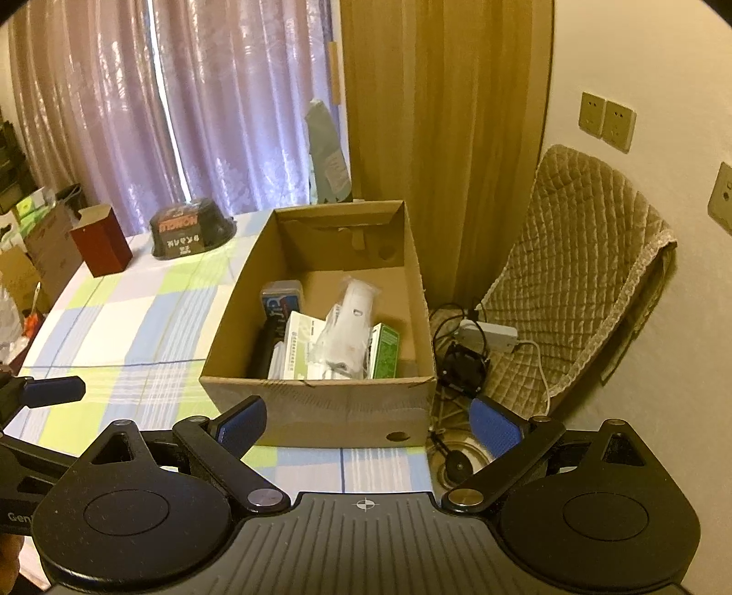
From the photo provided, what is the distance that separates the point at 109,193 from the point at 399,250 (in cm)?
176.5

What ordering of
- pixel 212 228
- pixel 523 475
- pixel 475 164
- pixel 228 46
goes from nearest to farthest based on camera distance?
pixel 523 475
pixel 212 228
pixel 475 164
pixel 228 46

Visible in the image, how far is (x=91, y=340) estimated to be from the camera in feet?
1.660

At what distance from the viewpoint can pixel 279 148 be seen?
145.1 cm

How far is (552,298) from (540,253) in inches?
4.72

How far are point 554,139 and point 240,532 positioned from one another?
3.064ft

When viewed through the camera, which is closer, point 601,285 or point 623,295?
point 623,295

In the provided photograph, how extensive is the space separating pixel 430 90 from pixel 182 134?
4.238 feet

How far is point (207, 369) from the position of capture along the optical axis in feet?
0.972

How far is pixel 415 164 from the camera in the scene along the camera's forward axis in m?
0.766

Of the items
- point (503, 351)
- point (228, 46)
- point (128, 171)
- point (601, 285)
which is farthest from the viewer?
point (128, 171)

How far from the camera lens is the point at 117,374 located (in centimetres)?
45.0

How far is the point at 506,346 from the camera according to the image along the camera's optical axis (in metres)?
0.841

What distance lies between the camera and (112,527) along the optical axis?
0.125 ft

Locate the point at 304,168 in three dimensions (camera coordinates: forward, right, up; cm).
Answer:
(153.0, -29.1, 71.9)

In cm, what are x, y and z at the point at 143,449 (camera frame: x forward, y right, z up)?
(6.4, -5.2, -3.1)

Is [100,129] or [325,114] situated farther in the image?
[100,129]

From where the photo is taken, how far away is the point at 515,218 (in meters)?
0.893

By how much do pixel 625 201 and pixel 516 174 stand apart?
1.330ft

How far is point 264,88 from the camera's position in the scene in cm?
123.8

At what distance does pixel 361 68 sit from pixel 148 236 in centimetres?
67.7

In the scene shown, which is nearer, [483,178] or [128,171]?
[483,178]

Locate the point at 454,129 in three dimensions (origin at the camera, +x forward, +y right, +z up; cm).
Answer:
(70.7, 21.2, 44.5)
